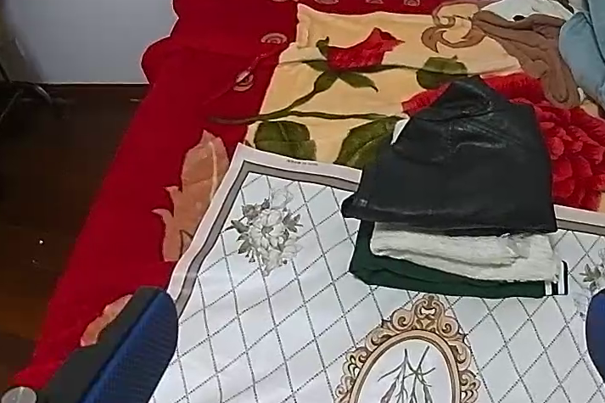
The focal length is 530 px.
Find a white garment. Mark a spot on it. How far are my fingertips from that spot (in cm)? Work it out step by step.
Where the fingertips would meet: at (380, 271), depth ≈ 13.1 cm
White garment: at (470, 255), depth ≈ 70.0 cm
Forward = object depth - fingertip depth = 70.0 - 13.1 = 56.9 cm
Right of the fingertips ≈ 12.2 cm
Down from the fingertips ≈ 13.2 cm
Distance = sqrt(forward^2 + right^2 + down^2) = sqrt(56.9^2 + 12.2^2 + 13.2^2) = 59.7 cm
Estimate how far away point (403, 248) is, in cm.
71.7
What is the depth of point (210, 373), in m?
0.685
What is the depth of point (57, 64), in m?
1.705
